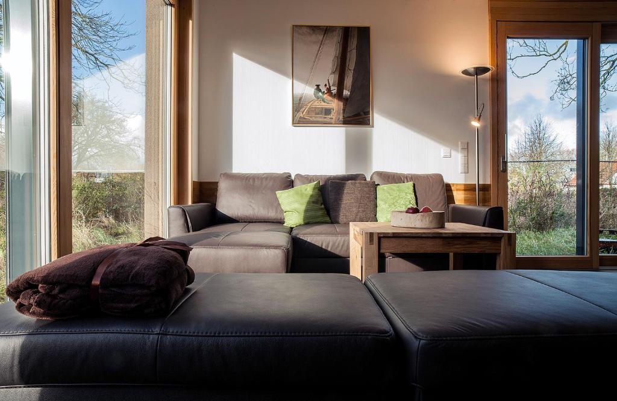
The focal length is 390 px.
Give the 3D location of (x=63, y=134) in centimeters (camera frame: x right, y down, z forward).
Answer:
(-121, -33, 193)

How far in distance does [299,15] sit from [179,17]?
114 cm

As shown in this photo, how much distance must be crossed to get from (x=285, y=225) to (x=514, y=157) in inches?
96.6

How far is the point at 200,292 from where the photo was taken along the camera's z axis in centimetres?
115

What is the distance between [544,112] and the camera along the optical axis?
393 centimetres

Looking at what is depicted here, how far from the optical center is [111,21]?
7.93 feet

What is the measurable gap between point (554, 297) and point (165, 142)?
314cm

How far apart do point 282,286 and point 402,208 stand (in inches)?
86.4

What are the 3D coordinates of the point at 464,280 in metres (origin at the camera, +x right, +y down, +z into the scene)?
(0.52, 0.26, 1.29)

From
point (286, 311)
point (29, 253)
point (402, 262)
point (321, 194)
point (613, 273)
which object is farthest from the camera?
point (321, 194)

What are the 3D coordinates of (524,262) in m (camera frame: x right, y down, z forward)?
(2.14, 0.61, 3.87)

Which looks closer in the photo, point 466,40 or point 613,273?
point 613,273

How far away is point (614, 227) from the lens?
12.8 ft

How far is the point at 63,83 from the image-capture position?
6.35 feet

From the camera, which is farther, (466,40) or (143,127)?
(466,40)

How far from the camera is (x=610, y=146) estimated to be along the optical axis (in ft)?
12.7

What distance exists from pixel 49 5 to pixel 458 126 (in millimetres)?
3437

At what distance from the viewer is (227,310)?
0.97 meters

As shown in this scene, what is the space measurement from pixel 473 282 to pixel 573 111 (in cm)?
358

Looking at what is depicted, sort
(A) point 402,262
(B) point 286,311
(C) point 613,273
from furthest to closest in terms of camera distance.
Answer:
(A) point 402,262
(C) point 613,273
(B) point 286,311

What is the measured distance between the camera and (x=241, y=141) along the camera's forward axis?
3.86 meters

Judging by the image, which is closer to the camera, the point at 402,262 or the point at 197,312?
the point at 197,312

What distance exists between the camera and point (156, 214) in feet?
10.6
